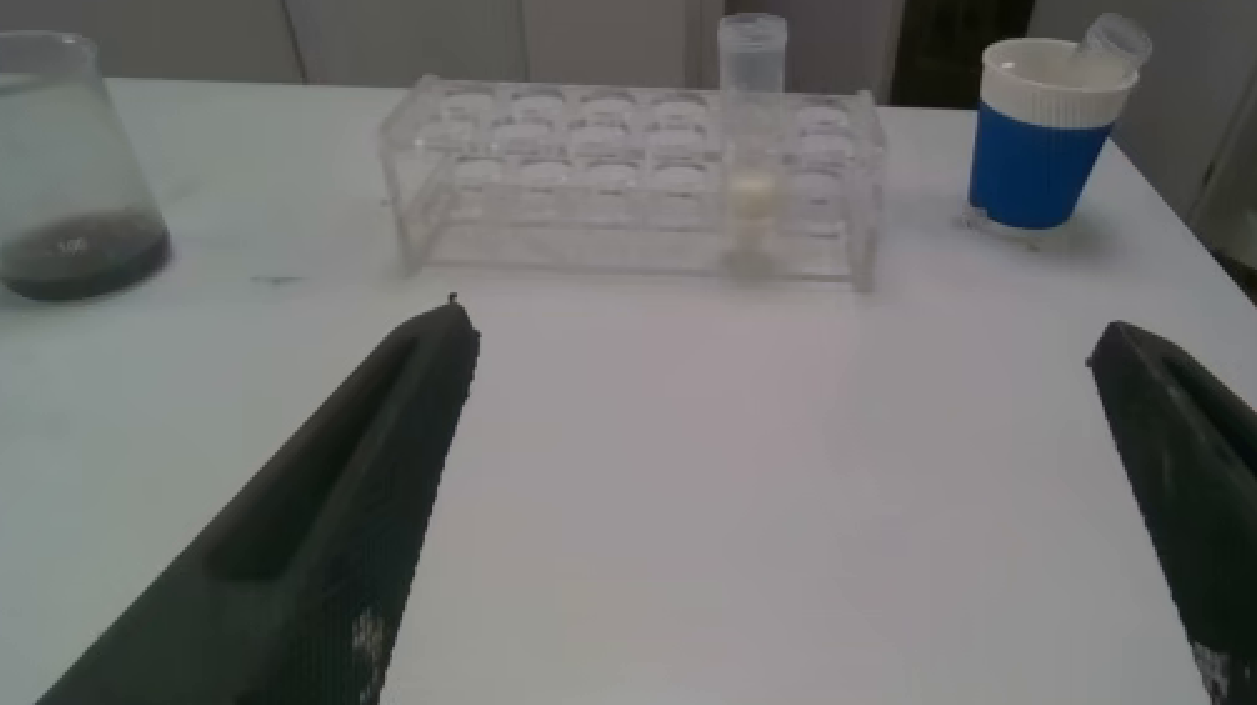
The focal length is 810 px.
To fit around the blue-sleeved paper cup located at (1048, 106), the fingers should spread 2.6 inches.
